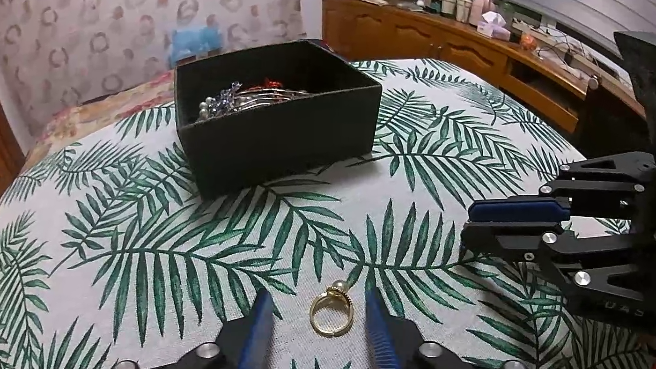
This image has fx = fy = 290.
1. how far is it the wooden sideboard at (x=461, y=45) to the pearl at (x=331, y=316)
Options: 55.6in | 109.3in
55.6in
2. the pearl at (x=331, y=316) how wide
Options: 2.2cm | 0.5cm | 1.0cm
2.2cm
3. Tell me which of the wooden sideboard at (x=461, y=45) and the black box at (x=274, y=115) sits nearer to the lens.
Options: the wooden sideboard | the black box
the black box
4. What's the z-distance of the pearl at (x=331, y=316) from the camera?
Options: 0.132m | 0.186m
0.132m
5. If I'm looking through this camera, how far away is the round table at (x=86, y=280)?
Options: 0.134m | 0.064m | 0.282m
0.134m
